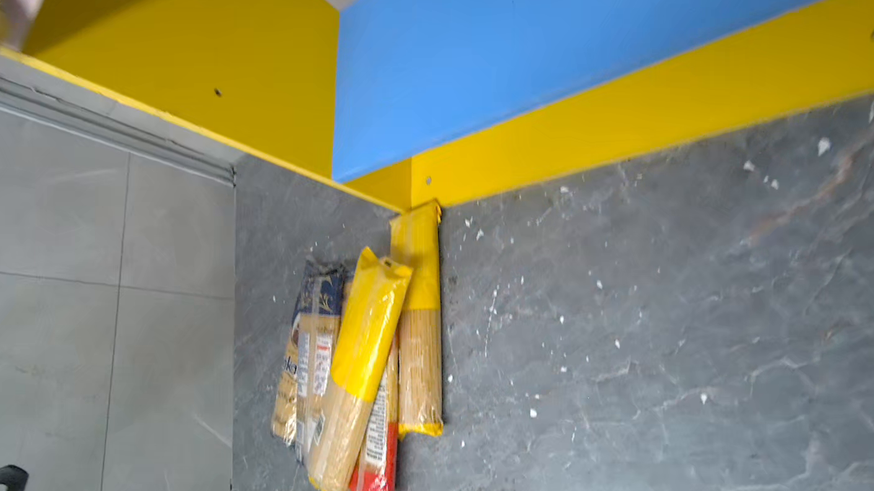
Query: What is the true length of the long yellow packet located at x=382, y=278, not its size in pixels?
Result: ~29.3 cm
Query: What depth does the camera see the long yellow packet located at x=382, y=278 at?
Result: ~49.5 cm
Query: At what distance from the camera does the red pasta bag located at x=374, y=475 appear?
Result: ~50.8 cm
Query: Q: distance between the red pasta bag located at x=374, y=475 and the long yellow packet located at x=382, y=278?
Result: ~22.5 cm
